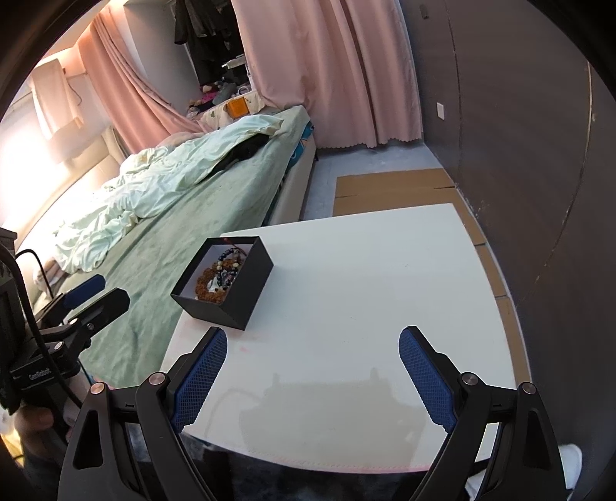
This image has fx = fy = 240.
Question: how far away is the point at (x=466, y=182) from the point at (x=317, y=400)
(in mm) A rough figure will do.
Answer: 1142

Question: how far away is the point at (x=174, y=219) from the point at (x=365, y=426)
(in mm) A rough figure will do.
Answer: 683

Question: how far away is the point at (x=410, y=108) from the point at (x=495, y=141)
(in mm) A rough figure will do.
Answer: 940

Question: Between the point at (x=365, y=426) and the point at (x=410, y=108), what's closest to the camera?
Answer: point at (x=365, y=426)

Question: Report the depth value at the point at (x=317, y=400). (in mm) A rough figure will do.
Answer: 208

